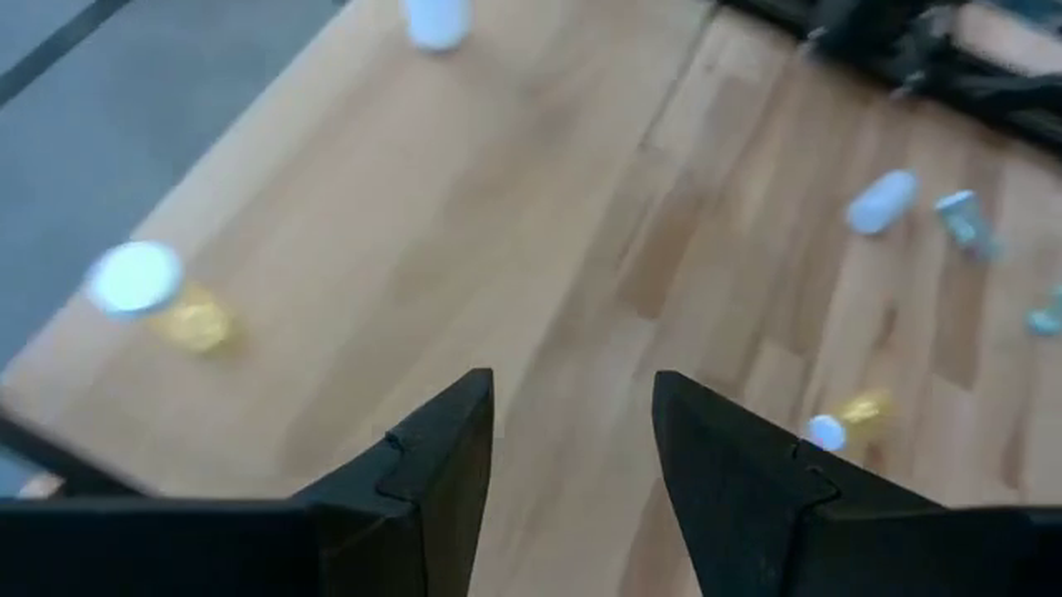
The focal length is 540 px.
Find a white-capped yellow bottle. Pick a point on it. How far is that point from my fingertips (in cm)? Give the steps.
Where the fingertips would meet: pixel (584, 397), depth ≈ 11.0 cm
White-capped yellow bottle: pixel (141, 289), depth ≈ 18.1 cm
Forward = object depth - fingertip depth = 18.1 - 11.0 = 7.1 cm
Right of the fingertips ≈ -14.3 cm
Down from the fingertips ≈ -2.4 cm
Total distance = √(forward² + right² + down²) = √(7.1² + (-14.3)² + (-2.4)²) = 16.1 cm
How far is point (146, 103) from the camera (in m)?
1.412
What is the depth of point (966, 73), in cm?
53.8
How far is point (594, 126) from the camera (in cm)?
30.6
